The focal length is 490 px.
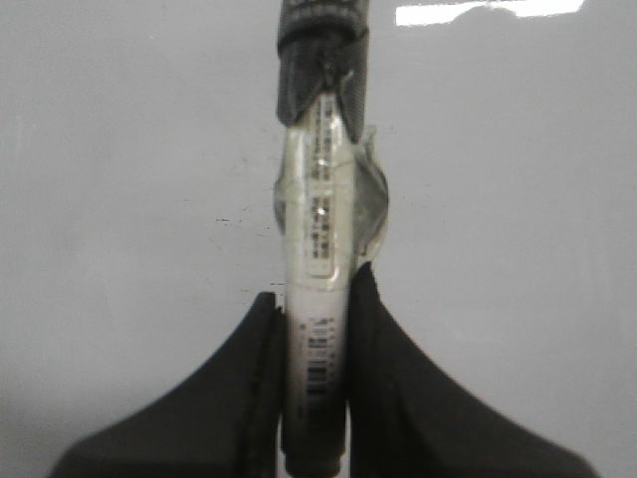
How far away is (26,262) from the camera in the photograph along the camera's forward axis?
29.5cm

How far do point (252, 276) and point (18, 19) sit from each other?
182mm

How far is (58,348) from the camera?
12.50 inches

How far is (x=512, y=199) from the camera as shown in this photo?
27.4 cm

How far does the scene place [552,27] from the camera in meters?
0.243

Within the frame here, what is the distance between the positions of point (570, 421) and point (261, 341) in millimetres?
312

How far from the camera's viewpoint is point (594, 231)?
278 millimetres

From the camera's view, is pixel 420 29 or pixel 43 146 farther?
pixel 43 146

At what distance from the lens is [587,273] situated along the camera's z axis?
287 millimetres

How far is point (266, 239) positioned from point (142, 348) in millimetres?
113

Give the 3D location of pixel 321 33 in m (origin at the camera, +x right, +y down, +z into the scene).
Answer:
(0.001, -0.038, 0.101)

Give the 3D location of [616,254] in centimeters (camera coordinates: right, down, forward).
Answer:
(17.0, 2.1, 28.2)

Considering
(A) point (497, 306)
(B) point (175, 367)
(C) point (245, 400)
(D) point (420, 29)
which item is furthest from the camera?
(B) point (175, 367)

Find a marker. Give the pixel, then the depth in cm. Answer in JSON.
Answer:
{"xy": [318, 249], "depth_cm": 10.3}

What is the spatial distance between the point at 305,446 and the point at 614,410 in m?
0.302

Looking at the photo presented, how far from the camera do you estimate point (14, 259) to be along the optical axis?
295 mm

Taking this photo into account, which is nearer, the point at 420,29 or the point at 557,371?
the point at 420,29

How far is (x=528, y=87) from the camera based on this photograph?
25.3 cm
